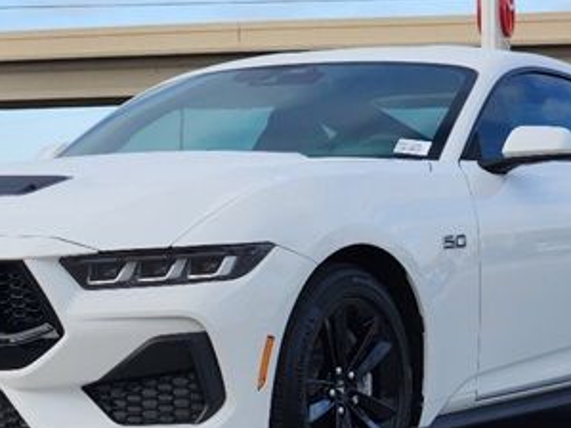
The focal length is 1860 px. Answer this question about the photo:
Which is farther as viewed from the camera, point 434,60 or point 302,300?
point 434,60

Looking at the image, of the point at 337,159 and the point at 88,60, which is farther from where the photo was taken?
the point at 88,60

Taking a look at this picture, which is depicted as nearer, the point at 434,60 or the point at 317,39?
the point at 434,60

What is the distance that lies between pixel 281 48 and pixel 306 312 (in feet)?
180

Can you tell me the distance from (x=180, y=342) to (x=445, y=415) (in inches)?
53.4

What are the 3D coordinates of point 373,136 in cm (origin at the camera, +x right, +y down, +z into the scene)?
(31, -27, 653)

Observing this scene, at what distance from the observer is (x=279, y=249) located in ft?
18.0

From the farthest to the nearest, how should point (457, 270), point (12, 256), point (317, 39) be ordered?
point (317, 39)
point (457, 270)
point (12, 256)

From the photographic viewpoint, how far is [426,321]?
6084 millimetres

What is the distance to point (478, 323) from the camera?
6.35 metres

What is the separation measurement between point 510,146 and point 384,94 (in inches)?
22.1

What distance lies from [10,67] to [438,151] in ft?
188

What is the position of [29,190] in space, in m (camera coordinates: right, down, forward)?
(-0.78, -0.07, 5.64)

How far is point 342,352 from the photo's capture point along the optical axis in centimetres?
579

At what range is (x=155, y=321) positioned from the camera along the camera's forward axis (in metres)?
5.27

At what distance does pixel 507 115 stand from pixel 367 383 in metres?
1.52

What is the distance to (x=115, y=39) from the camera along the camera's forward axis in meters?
61.0

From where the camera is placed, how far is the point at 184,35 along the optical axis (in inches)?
2378

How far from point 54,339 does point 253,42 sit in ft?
181

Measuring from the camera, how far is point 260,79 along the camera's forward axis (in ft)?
23.2

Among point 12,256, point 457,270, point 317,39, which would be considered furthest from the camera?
point 317,39

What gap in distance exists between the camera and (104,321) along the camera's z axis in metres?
5.26

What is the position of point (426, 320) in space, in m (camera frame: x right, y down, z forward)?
(0.46, 0.35, 6.08)
